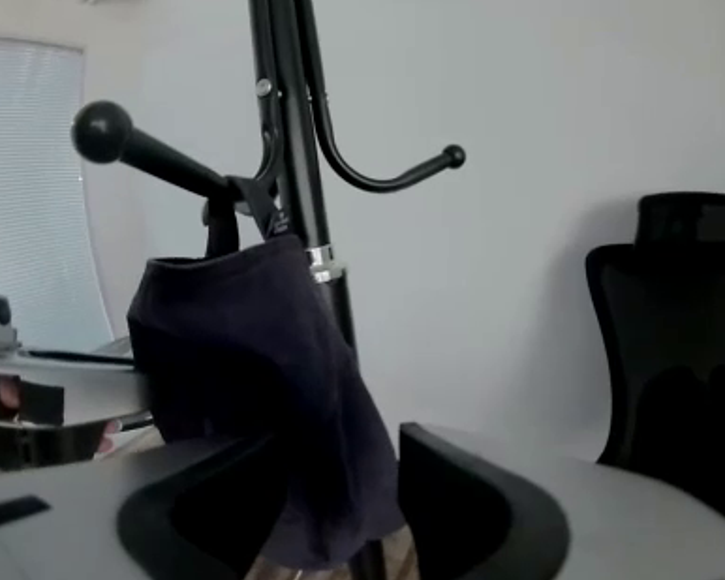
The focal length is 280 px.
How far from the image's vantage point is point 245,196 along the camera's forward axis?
0.405ft

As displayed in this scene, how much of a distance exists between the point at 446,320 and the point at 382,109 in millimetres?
627

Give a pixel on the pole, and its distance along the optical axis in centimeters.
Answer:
(286, 89), 15.6 centimeters

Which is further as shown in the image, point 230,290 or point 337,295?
point 337,295

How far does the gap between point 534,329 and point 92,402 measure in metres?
0.869

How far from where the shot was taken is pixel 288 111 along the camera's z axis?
0.523 feet

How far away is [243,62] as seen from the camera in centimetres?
82.8

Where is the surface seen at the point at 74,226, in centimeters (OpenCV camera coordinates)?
(-149.1, -33.1, 102.5)

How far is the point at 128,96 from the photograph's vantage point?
108.6cm

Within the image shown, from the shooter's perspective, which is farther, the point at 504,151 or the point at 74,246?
the point at 74,246

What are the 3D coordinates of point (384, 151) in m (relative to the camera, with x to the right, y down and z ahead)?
(0.066, -0.391, 0.752)

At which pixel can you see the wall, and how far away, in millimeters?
[513, 239], 687 millimeters

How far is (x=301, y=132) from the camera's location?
0.167 meters

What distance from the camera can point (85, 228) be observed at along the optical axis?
1.077 m

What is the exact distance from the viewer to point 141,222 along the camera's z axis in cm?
124.0

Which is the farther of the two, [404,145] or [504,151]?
[404,145]

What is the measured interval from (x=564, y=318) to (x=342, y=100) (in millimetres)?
872

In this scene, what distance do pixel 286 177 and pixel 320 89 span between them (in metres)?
0.074

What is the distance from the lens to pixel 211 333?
3.85 inches
